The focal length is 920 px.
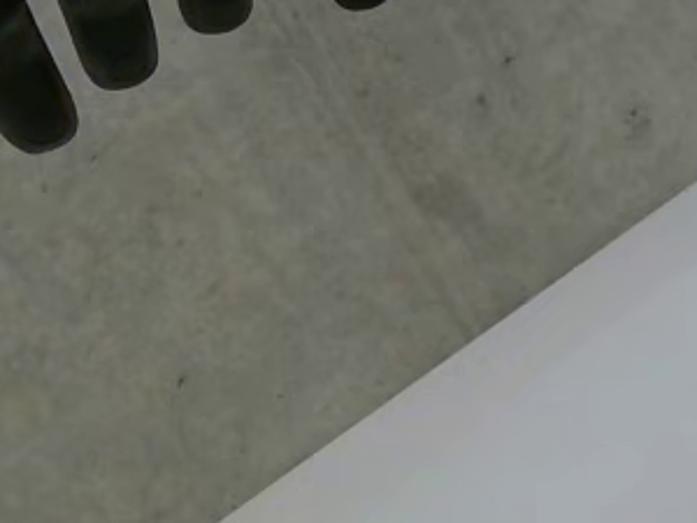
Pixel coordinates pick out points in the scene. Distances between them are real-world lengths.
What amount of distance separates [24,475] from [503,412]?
1.079 feet

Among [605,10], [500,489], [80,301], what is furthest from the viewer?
[605,10]

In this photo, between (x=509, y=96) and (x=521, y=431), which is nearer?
(x=521, y=431)

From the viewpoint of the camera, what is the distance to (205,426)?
0.652m

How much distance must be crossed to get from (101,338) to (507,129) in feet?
1.133

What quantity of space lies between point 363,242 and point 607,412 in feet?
0.925

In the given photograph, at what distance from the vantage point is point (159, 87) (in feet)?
2.145

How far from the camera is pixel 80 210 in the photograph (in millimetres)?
636

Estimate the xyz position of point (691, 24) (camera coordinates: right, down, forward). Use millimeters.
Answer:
(287, -198, 770)

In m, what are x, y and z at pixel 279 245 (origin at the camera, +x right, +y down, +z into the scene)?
(-0.049, -0.011, 0.671)

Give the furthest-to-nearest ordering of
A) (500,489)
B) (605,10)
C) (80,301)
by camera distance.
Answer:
(605,10) → (80,301) → (500,489)

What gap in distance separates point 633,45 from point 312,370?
37.4 centimetres

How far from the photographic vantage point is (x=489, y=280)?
2.342 feet

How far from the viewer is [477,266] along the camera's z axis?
71.2cm

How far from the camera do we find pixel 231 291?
0.661 metres

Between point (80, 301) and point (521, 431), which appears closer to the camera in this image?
point (521, 431)

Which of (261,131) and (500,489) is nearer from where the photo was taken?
(500,489)

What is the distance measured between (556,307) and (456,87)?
18.8 centimetres

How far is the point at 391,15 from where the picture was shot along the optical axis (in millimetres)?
701

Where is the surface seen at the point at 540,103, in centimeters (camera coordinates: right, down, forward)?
(15.2, -12.4, 73.1)

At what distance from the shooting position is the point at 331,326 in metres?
0.679

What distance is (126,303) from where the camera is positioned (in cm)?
64.1

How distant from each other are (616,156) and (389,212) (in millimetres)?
202
